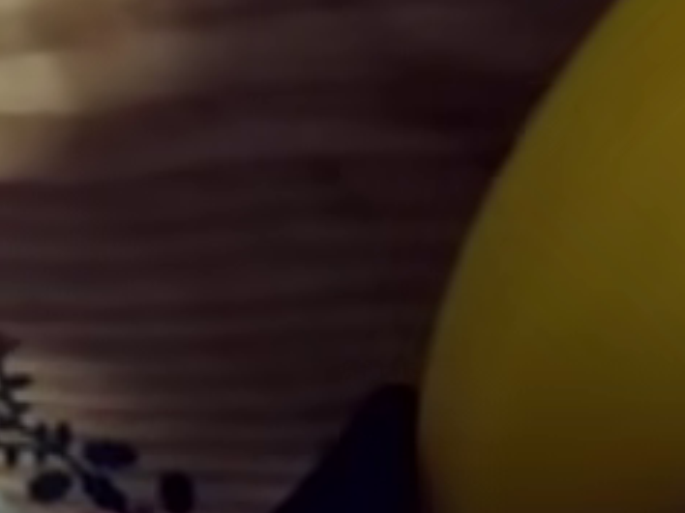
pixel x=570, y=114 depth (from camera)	91 millimetres
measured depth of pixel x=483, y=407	96 millimetres
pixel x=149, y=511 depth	149 millimetres
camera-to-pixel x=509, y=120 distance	117 millimetres
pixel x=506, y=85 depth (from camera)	115 millimetres
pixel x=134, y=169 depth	125 millimetres
